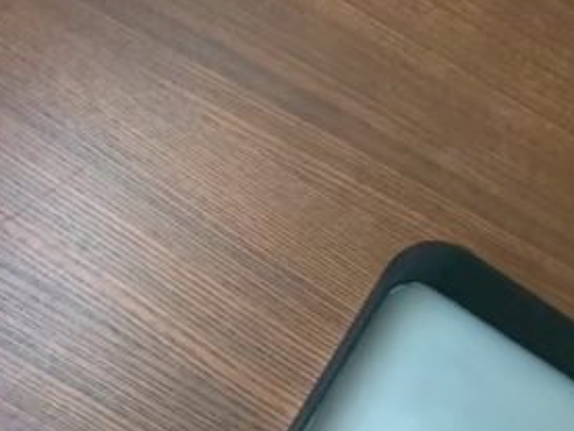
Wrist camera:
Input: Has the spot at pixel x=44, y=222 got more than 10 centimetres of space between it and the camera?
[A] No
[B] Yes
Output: [B] Yes
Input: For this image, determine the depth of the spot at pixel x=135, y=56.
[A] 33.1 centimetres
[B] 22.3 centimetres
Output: [A] 33.1 centimetres
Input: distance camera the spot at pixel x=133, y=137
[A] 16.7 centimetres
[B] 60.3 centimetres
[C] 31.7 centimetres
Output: [C] 31.7 centimetres
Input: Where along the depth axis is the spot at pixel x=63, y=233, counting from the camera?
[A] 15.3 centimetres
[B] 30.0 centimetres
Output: [B] 30.0 centimetres
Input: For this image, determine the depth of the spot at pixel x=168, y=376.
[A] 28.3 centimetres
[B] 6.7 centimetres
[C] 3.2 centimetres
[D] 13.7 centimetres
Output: [A] 28.3 centimetres
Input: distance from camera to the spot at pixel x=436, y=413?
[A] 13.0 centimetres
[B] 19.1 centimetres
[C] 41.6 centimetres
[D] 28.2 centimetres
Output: [D] 28.2 centimetres
